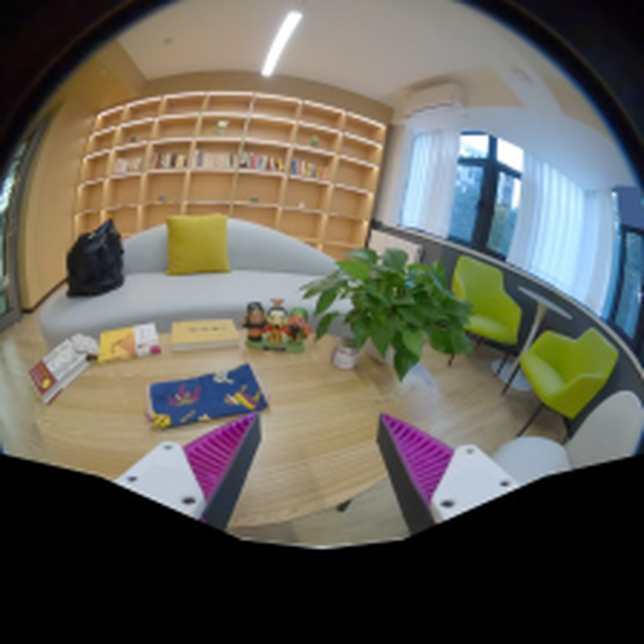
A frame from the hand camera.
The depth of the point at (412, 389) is 2ft.
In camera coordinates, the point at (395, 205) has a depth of 10ft.
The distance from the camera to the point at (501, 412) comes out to 4ft.
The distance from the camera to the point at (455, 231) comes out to 8ft.
